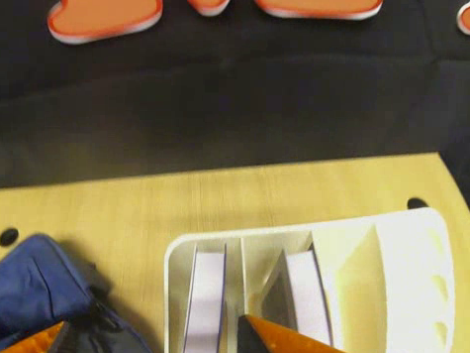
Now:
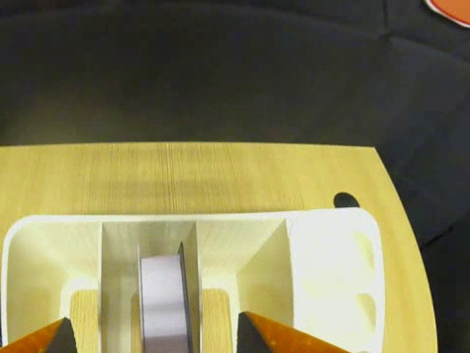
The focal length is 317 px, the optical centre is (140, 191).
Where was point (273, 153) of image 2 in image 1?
[351, 168]
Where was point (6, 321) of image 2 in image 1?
[167, 333]
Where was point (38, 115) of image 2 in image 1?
[155, 151]
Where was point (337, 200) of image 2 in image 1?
[410, 204]
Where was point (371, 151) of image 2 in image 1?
[435, 156]
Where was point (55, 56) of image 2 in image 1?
[179, 103]
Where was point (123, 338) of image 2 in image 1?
hidden
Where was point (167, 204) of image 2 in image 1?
[269, 219]
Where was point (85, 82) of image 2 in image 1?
[202, 123]
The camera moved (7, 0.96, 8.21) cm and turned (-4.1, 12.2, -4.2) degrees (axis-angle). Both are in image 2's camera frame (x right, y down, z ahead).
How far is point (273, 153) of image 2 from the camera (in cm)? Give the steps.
Same point in image 1: (351, 168)
Lens distortion: too large to triangulate
Depth by eye: about 52.3 cm
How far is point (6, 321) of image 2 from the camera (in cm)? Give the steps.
Same point in image 1: (167, 333)
Lens distortion: too large to triangulate
Depth by eye: about 24.7 cm
